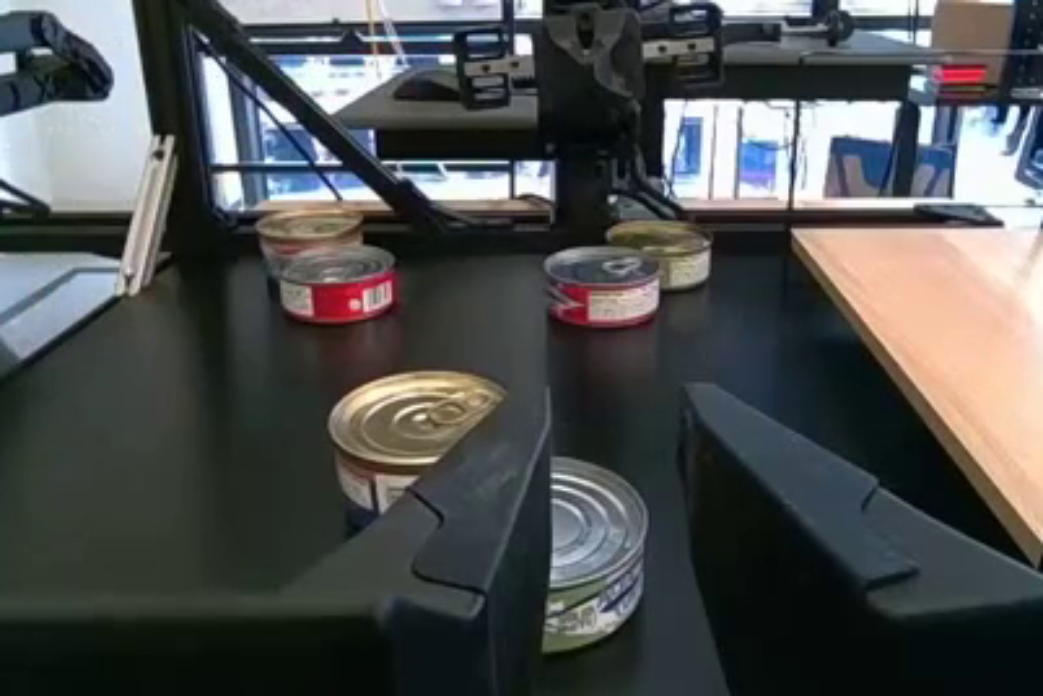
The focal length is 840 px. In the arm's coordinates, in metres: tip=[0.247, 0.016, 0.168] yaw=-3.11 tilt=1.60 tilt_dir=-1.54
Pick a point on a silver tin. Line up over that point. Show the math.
Silver tin: pixel (587, 549)
Going straight down, the gripper lands: below the image
Gap right in the image ~ 0.007 m
Gap up in the image ~ 0.180 m
Image right, in the arm's axes = (cos(yaw), sin(yaw)) = (cos(-3.11), sin(-3.11)) = (-1.000, -0.032)
Image up, in the arm's axes = (-sin(yaw), cos(yaw)) = (0.032, -1.000)
Move = gap right * image right + gap up * image up = 0.007 * (-1.000, -0.032) + 0.180 * (0.032, -1.000) = (-0.001, -0.180) m
Goal = tip + move = (0.247, 0.016) + (-0.001, -0.180) = (0.246, -0.164) m
Length of the move = sqrt((-0.001)**2 + (-0.180)**2) = 0.180 m
Lined up before the move (within 0.02 m)? 0.180 >= 0.02, so no
